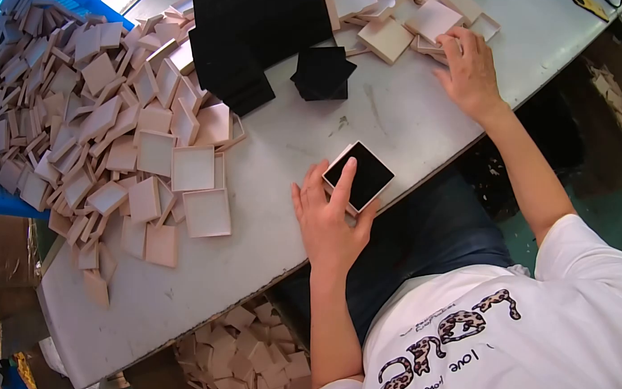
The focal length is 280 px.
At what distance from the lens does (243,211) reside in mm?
443

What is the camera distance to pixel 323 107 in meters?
0.442

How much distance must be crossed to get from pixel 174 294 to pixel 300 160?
34.1cm

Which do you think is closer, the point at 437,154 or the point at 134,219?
the point at 437,154

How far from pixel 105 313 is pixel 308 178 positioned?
0.591 meters

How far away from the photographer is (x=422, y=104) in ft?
1.360

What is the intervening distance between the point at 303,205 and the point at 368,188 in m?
0.096

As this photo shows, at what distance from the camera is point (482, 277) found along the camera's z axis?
0.327 meters

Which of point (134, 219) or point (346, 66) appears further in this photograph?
point (134, 219)

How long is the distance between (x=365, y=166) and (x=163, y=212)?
356 millimetres

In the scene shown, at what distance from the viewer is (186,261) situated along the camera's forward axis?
45.0 cm

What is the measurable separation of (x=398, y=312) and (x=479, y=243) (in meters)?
0.217

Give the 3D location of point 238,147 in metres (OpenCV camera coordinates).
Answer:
(-0.125, -0.081, 0.462)

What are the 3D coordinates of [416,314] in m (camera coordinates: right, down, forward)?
(0.143, 0.165, 0.334)

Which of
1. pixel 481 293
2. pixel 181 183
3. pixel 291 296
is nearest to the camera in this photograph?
pixel 481 293

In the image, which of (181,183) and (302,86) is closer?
(302,86)

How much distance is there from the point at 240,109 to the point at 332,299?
335mm

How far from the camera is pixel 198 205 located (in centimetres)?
42.3

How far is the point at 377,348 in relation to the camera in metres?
0.325

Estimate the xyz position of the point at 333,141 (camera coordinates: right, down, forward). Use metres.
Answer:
(0.035, -0.084, 0.435)

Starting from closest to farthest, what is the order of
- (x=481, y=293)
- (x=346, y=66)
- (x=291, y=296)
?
(x=481, y=293) < (x=346, y=66) < (x=291, y=296)

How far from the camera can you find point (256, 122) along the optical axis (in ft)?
1.518

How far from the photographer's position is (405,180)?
15.85 inches
